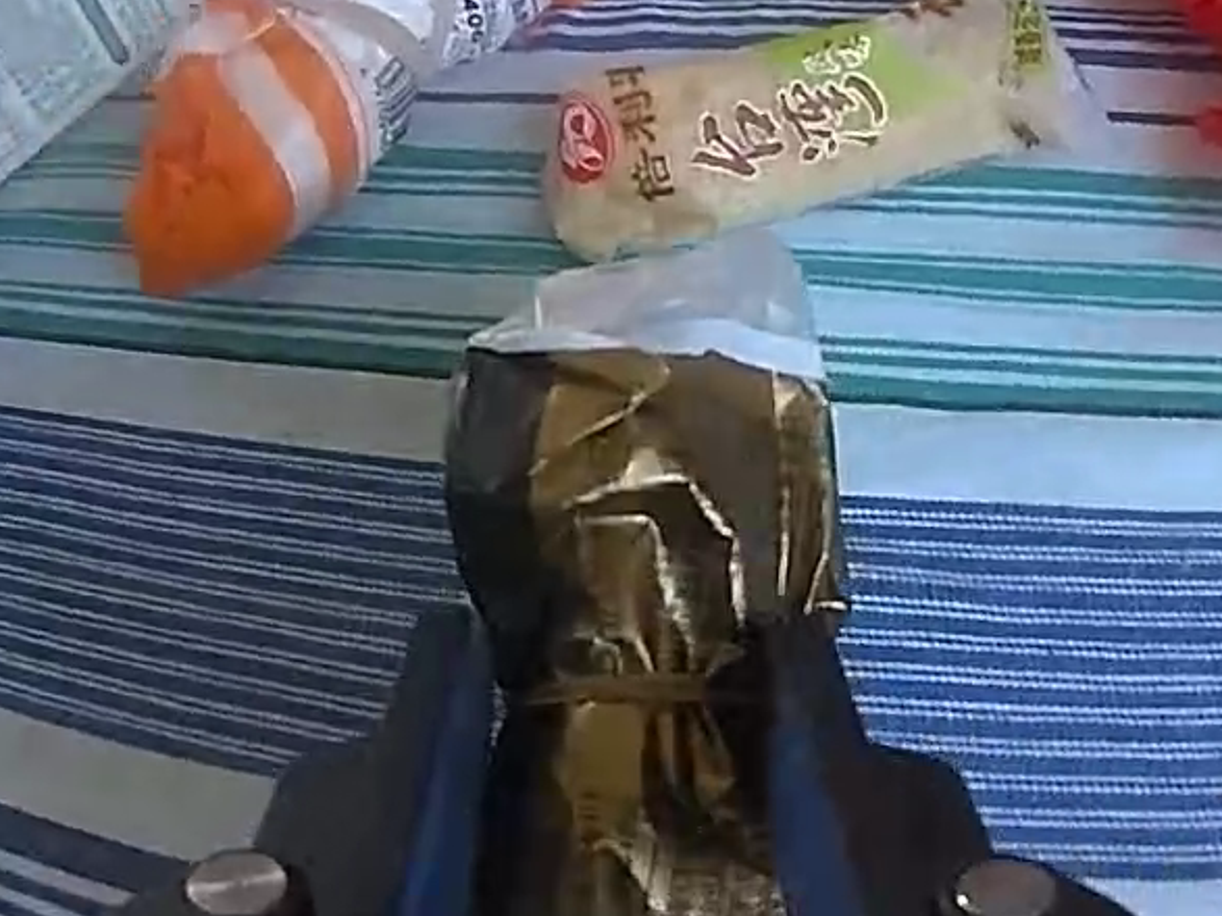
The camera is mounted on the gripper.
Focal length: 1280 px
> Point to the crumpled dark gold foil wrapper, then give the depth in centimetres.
column 640, row 654, 12 centimetres
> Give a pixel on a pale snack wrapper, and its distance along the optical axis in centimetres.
column 806, row 134, 20 centimetres
